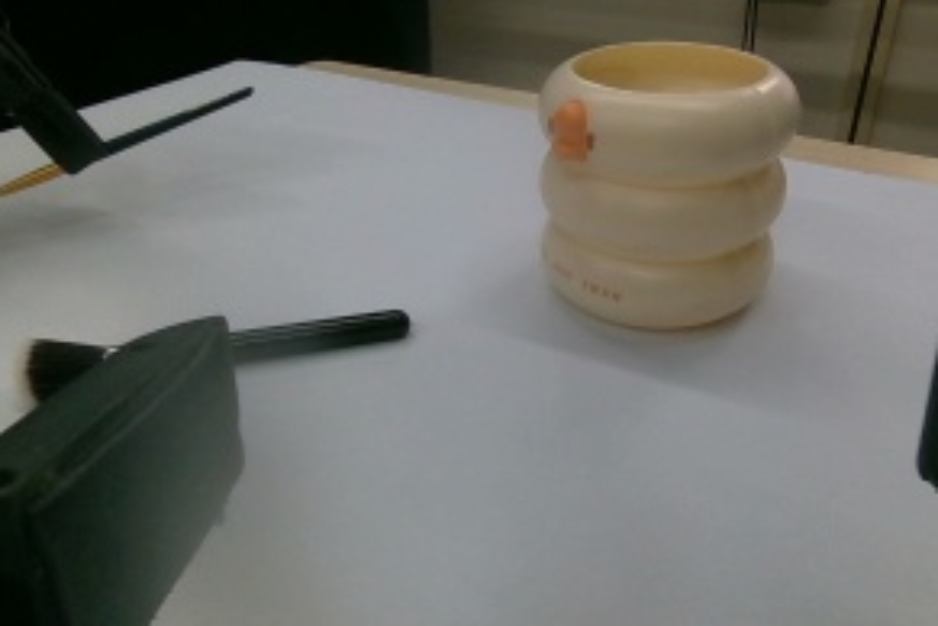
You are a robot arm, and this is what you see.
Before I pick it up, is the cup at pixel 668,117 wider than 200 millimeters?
No

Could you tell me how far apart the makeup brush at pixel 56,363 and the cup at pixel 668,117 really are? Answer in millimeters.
About 245 millimeters

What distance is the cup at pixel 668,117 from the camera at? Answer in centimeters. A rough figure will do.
About 24 centimeters

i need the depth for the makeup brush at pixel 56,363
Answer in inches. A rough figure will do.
About 10 inches

